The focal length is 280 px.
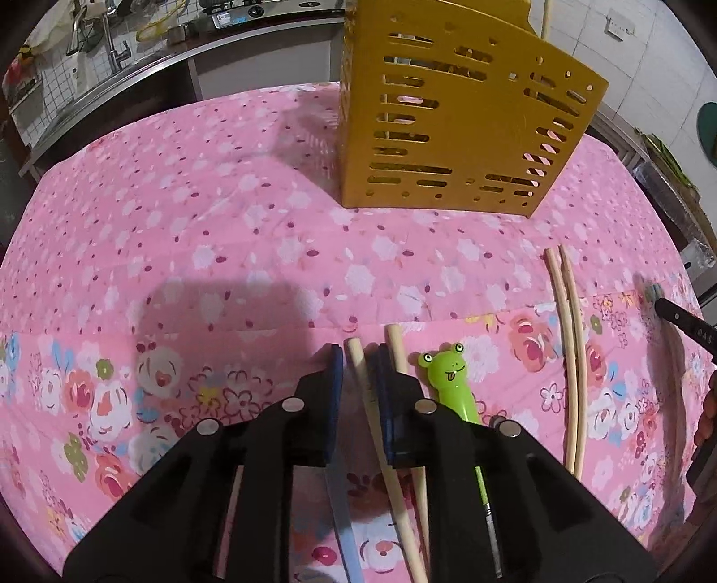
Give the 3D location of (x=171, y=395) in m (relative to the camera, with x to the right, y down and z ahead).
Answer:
(-0.091, 0.054, 0.106)

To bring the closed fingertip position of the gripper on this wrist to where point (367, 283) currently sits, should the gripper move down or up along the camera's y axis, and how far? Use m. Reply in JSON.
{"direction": "up", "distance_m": 0.036}

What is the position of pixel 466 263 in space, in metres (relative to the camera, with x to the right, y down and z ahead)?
(0.064, -0.013, 0.155)

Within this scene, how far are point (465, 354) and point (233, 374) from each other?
11.3cm

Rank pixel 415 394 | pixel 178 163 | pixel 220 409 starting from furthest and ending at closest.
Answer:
pixel 178 163
pixel 220 409
pixel 415 394

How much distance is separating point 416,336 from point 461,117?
114mm

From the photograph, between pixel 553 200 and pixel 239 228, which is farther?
pixel 553 200

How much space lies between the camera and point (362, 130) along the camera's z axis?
12.2 cm

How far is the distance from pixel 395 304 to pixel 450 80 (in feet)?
0.376

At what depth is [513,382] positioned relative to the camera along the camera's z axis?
0.406 ft

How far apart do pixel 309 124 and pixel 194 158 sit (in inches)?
4.06

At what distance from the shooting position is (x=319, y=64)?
0.840 metres

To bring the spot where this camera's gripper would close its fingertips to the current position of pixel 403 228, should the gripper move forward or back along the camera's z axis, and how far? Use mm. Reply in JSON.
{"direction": "forward", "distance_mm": 33}

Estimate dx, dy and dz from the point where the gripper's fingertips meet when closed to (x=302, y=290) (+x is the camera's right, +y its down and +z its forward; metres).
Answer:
(-0.028, -0.032, 0.008)

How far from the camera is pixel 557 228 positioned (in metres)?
0.183

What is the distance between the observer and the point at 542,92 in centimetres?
9.4

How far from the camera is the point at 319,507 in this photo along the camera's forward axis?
0.300 ft

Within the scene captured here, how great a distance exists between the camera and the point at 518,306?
0.474 ft

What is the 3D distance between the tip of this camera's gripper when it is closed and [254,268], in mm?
72

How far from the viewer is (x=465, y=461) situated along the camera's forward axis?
5.5cm

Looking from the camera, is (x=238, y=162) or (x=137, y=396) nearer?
(x=137, y=396)

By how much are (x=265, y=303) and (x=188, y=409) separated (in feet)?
0.221

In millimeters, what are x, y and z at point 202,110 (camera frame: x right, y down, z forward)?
(-172, -194, 225)

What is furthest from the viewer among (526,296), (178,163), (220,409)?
(178,163)

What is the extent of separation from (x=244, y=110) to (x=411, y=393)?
286mm

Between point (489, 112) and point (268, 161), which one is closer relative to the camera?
point (489, 112)

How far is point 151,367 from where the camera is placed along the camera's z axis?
11.0 cm
